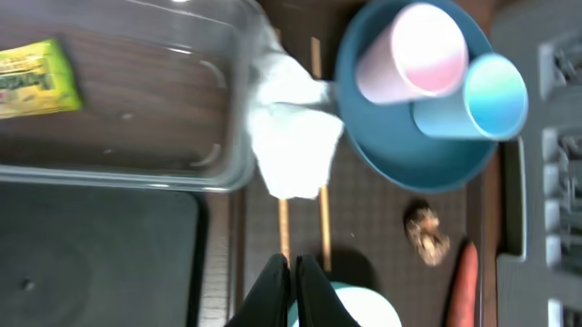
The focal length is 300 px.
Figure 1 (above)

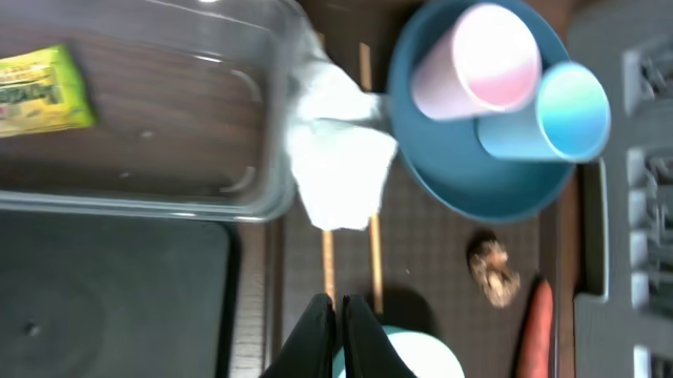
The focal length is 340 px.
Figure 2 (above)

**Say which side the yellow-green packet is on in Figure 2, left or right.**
left

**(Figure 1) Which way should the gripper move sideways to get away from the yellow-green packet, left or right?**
right

